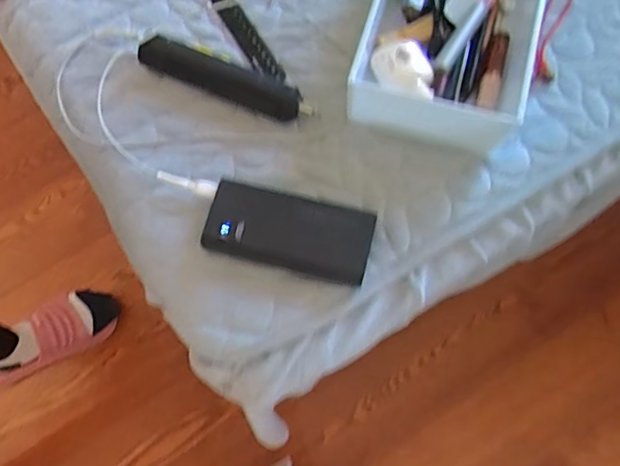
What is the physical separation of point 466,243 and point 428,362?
47.1cm

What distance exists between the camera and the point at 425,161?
476mm

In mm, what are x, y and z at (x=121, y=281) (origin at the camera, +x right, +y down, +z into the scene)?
(-337, 86, 905)

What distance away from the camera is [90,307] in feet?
2.821

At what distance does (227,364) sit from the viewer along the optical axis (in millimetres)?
440

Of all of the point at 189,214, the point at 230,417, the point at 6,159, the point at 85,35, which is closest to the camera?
the point at 189,214

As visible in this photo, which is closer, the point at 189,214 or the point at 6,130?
the point at 189,214

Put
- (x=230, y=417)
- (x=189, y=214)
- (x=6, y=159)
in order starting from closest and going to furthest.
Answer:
(x=189, y=214) < (x=230, y=417) < (x=6, y=159)

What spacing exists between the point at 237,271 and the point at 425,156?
20.1 cm

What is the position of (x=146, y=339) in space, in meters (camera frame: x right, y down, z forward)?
(-0.281, 0.183, 0.873)

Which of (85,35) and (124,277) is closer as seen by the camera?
(85,35)

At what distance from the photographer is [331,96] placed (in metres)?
0.497

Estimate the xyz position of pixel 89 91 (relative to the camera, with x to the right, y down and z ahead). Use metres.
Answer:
(-0.215, -0.138, 0.494)

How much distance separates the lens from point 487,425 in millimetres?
853

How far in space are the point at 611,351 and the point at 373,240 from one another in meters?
0.678

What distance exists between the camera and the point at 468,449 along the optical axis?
841mm

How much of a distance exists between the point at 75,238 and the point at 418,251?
2.268ft

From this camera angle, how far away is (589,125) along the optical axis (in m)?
0.483

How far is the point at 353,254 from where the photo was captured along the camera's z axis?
0.437m

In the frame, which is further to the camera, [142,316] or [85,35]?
[142,316]

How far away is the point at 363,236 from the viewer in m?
0.438

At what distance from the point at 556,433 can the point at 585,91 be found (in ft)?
1.968

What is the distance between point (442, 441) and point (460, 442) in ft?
0.099
